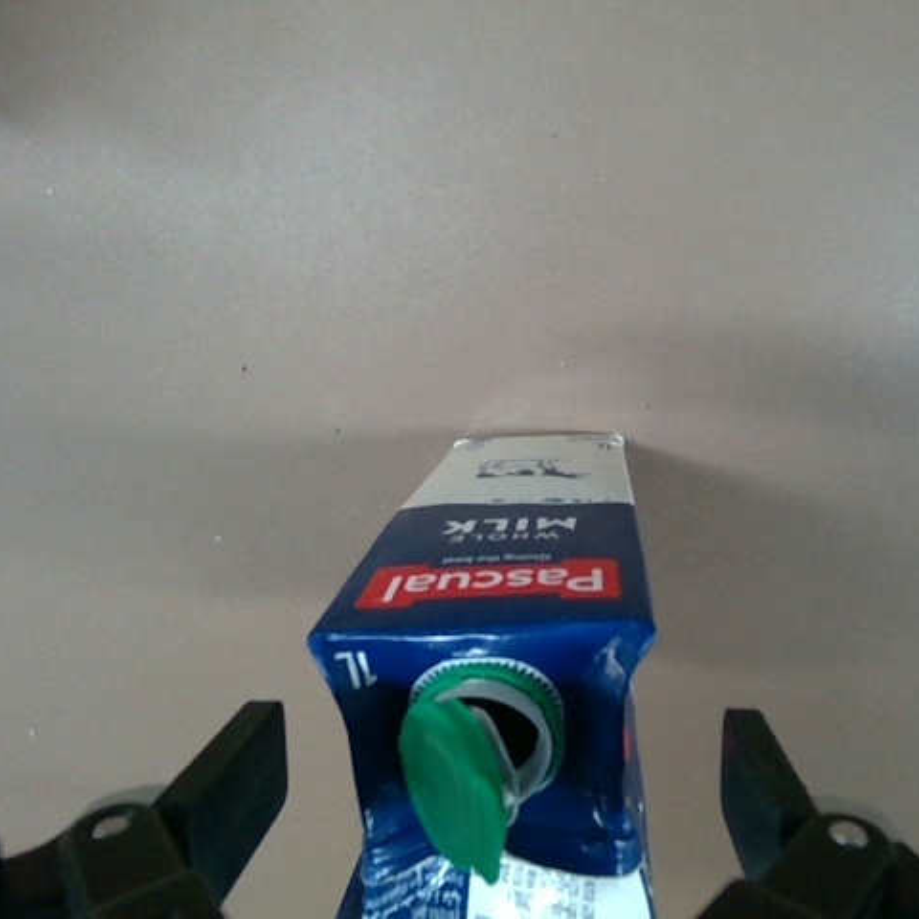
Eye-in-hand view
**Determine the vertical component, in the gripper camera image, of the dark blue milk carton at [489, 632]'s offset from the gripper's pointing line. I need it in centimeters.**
3.2 centimetres up

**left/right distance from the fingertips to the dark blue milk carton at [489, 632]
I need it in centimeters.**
0.2 centimetres to the left

